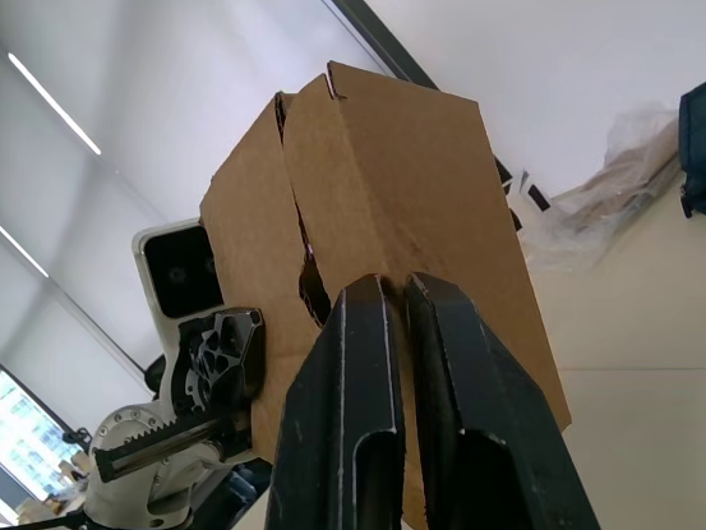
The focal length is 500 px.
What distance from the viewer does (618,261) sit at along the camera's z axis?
0.51 meters

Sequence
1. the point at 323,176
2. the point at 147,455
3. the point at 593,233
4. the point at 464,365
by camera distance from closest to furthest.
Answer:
the point at 464,365
the point at 323,176
the point at 147,455
the point at 593,233

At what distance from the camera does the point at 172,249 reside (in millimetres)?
230

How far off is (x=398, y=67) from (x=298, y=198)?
1022 millimetres

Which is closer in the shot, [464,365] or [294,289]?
[464,365]

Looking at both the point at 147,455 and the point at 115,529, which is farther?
the point at 115,529

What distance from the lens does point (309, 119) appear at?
0.12m

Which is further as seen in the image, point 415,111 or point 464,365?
point 415,111

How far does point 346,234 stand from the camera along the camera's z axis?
11.3 centimetres

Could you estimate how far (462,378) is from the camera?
65mm

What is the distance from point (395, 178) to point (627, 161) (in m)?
0.53

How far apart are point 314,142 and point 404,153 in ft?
0.07

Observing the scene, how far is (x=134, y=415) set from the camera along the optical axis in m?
0.29

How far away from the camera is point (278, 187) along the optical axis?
5.28 inches

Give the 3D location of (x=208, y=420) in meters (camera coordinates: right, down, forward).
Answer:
(-0.054, 0.059, 0.191)

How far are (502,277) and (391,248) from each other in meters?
0.05

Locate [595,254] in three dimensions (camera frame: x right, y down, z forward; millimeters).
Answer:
(265, -11, 538)

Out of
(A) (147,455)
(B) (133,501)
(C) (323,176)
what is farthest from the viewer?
(B) (133,501)

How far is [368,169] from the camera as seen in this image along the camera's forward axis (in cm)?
10.9

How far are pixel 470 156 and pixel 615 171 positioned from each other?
0.48 m

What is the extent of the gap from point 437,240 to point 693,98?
50.5 cm

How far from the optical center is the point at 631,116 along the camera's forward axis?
2.009 ft

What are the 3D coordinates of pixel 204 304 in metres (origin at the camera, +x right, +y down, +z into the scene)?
(-0.069, 0.019, 0.237)
